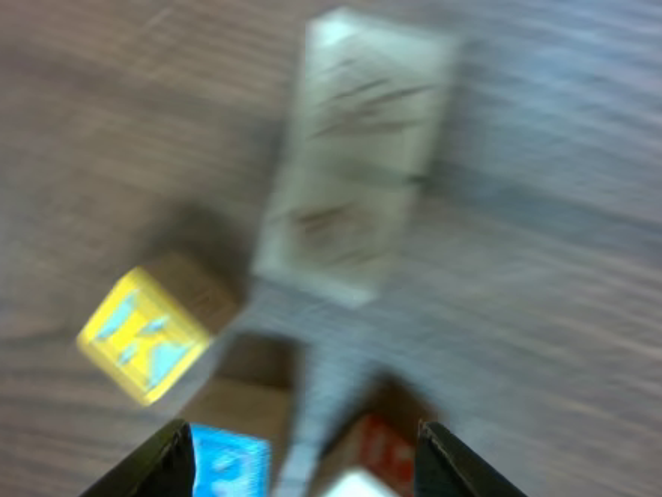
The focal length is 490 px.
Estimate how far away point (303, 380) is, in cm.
16.2
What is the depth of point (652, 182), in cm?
12.4
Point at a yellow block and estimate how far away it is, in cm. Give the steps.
Pixel: (149, 330)
Endpoints: (110, 374), (200, 270)
Size in the image = √((200 − 110)² + (374 − 270)²) = 138 px
Real size ≈ 4.0 cm
Depth = focal length × real size / size in the image = 490 × 4.0 / 138 = 14.2 cm
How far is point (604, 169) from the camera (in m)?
0.126
